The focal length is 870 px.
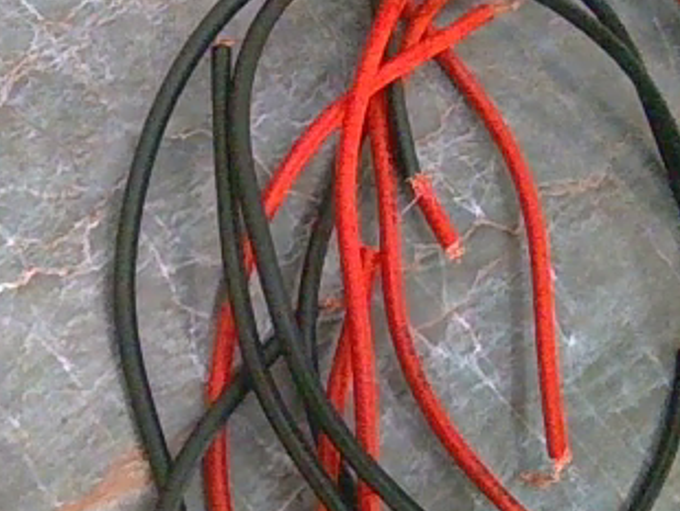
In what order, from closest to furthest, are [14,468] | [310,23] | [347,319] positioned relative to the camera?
1. [14,468]
2. [347,319]
3. [310,23]

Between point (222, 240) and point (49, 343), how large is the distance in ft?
0.098

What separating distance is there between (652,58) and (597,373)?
0.256 feet

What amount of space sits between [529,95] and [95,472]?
11.5 cm

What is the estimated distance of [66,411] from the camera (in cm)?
11.9

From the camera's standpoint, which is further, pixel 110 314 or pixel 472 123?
pixel 472 123

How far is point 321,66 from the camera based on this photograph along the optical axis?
158 millimetres

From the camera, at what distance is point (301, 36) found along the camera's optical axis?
15.8 cm

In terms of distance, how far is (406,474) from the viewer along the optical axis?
14.1 centimetres

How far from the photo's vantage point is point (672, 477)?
16.8cm

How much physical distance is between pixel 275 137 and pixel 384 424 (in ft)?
0.170

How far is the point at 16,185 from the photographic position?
12.6cm

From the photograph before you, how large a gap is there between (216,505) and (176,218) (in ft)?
0.148

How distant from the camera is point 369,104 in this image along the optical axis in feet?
0.503

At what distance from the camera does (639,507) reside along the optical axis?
0.159 m

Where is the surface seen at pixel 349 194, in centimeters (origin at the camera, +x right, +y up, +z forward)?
(0.1, 0.9, 13.8)

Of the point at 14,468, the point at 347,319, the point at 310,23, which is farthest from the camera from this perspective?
the point at 310,23

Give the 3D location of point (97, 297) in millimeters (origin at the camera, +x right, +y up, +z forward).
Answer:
(-36, -6, 126)

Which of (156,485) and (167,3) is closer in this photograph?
(156,485)

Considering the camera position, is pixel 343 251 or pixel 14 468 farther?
pixel 343 251

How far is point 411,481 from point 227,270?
0.047m

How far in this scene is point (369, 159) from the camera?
0.511 ft

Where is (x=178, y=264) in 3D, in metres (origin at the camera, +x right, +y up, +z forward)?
(-0.025, -0.001, 0.134)
